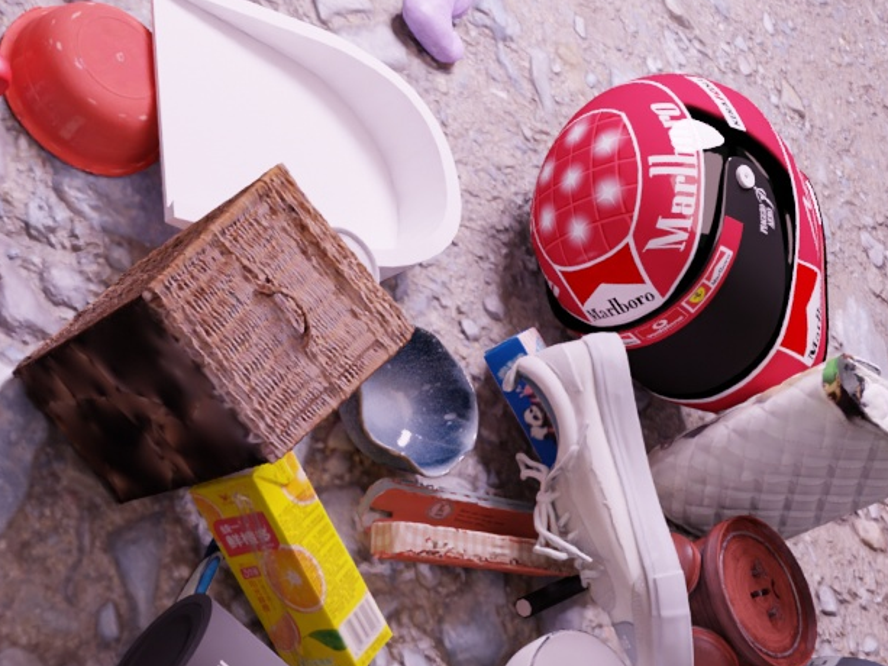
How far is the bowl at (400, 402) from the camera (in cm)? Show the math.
Edges: (462, 367), (372, 459)
Real span ≈ 8.7 cm
Span in pixels = √((462 - 372)² + (459 - 367)²) = 129 px
Focal length ≈ 1330 px
Depth = focal length · real span / span in pixels = 1330 · 8.7 / 129 = 89.7 cm
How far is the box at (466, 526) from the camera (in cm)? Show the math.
Edges: (367, 547), (576, 570)
Real span ≈ 14.3 cm
Span in pixels = √((576 - 367)² + (570 - 547)²) = 210 px
Depth = focal length · real span / span in pixels = 1330 · 14.3 / 210 = 90.6 cm
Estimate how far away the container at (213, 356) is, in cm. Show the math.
Edges: (79, 458), (345, 240)
Real span ≈ 18.7 cm
Span in pixels = √((345 - 79)² + (458 - 240)²) = 344 px
Depth = focal length · real span / span in pixels = 1330 · 18.7 / 344 = 72.3 cm
